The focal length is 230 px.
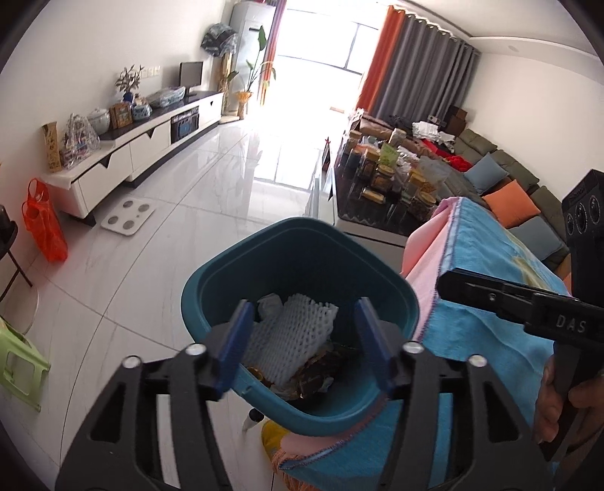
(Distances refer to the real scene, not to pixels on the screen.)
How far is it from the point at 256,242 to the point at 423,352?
18.1 cm

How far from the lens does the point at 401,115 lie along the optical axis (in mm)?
2813

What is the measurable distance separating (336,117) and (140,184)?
122.01 inches

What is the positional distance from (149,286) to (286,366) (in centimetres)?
84.3

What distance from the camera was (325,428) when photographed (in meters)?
0.099

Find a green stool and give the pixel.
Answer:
[16, 362]

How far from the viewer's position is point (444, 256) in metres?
0.217

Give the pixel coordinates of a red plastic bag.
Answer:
(43,223)

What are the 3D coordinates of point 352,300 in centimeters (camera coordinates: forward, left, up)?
(25.3, -5.3, -6.4)

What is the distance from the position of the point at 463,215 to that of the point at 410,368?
1.087ft

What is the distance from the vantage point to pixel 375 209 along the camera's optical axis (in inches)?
34.31

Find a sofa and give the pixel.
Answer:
(550,207)

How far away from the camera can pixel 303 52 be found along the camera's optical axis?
8.778 feet

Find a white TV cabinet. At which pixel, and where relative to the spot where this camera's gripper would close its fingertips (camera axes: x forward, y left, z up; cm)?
(125, 159), offset (91.1, 110.7, 55.4)

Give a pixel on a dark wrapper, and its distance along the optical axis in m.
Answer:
(321, 371), 0.244 m

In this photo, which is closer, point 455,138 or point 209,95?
point 209,95

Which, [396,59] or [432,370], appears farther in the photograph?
[396,59]

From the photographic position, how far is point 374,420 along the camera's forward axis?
9.4cm

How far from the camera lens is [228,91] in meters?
2.292

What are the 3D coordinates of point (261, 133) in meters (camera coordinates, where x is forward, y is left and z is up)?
(2.315, 0.479, 1.198)

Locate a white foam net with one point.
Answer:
(290, 335)

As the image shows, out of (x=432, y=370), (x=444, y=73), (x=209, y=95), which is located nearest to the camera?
(x=432, y=370)

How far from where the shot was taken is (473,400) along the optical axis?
43mm
